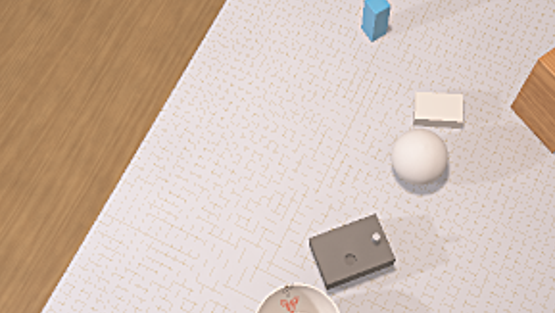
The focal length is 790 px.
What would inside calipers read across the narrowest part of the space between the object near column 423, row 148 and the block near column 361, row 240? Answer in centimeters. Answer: Approximately 4.6 centimeters.
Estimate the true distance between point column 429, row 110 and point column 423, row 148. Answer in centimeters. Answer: Approximately 6.9 centimeters.
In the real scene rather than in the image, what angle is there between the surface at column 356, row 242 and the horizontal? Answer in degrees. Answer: Approximately 0°.
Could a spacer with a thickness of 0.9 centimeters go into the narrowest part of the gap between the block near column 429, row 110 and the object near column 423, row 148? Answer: Yes.
